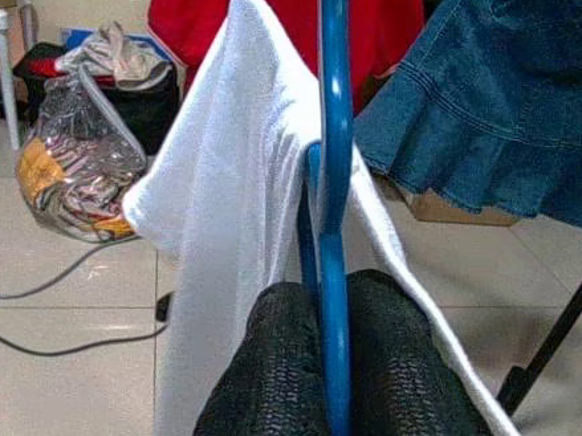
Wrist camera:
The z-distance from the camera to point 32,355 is 93.3 centimetres.
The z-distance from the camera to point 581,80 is 68.9 centimetres.
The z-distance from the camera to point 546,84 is 69.6 centimetres.
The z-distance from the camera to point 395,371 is 6.7 centimetres.
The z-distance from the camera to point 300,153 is 11.3 centimetres.
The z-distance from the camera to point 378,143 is 68.6 centimetres.
